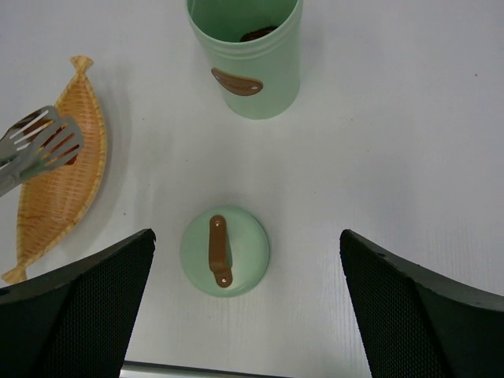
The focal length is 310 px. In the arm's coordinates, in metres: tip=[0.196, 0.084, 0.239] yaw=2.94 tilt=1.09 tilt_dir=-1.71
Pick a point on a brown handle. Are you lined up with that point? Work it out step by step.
Brown handle: at (217, 243)
Spot straight below the gripper: (271, 248)
Gap right in the image ≈ -0.058 m
Gap up in the image ≈ 0.004 m
Image right, in the arm's axes = (cos(yaw), sin(yaw)) = (cos(2.94), sin(2.94)) = (-0.980, 0.200)
Image up, in the arm's axes = (-sin(yaw), cos(yaw)) = (-0.200, -0.980)
Move = gap right · image right + gap up · image up = -0.058 · (-0.980, 0.200) + 0.004 · (-0.200, -0.980) = (0.056, -0.016) m
Target = tip + move = (0.196, 0.084) + (0.056, -0.016) = (0.252, 0.068) m
Length of the move = √(0.056² + (-0.016)²) = 0.058 m
Lined up (within 0.02 m)? 0.058 ≥ 0.02, so no
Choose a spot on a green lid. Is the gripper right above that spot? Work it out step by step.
Green lid: at (231, 259)
Spot straight below the gripper: (271, 248)
Gap right in the image ≈ -0.043 m
Gap up in the image ≈ -0.012 m
Image right, in the arm's axes = (cos(yaw), sin(yaw)) = (cos(2.94), sin(2.94)) = (-0.980, 0.200)
Image up, in the arm's axes = (-sin(yaw), cos(yaw)) = (-0.200, -0.980)
Move = gap right · image right + gap up · image up = -0.043 · (-0.980, 0.200) + (-0.012) · (-0.200, -0.980) = (0.045, 0.003) m
Target = tip + move = (0.196, 0.084) + (0.045, 0.003) = (0.241, 0.087) m
Length of the move = √(0.045² + 0.003²) = 0.045 m
Lined up (within 0.02 m)? 0.045 ≥ 0.02, so no
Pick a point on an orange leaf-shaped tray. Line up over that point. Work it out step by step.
Orange leaf-shaped tray: at (57, 197)
Spot straight below the gripper: (271, 248)
Gap right in the image ≈ -0.288 m
Gap up in the image ≈ 0.069 m
Image right, in the arm's axes = (cos(yaw), sin(yaw)) = (cos(2.94), sin(2.94)) = (-0.980, 0.200)
Image up, in the arm's axes = (-sin(yaw), cos(yaw)) = (-0.200, -0.980)
Move = gap right · image right + gap up · image up = -0.288 · (-0.980, 0.200) + 0.069 · (-0.200, -0.980) = (0.268, -0.125) m
Target = tip + move = (0.196, 0.084) + (0.268, -0.125) = (0.464, -0.041) m
Length of the move = √(0.268² + (-0.125)²) = 0.296 m
Lined up before moving (within 0.02 m)? 0.296 ≥ 0.02, so no
